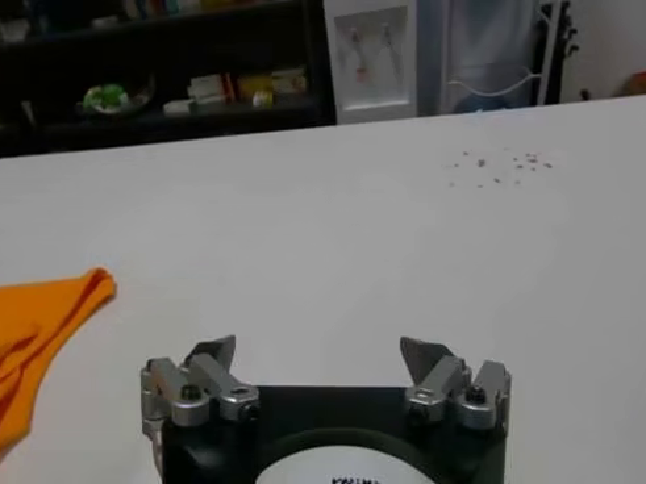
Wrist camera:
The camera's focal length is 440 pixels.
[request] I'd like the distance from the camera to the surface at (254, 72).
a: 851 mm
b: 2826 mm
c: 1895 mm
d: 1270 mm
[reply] c
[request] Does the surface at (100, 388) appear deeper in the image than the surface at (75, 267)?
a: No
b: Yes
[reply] a
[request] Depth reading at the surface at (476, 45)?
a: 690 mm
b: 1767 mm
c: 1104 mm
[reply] b
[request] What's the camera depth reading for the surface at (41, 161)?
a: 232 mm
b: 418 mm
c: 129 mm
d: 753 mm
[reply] d
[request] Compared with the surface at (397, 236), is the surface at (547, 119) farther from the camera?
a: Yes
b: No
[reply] a
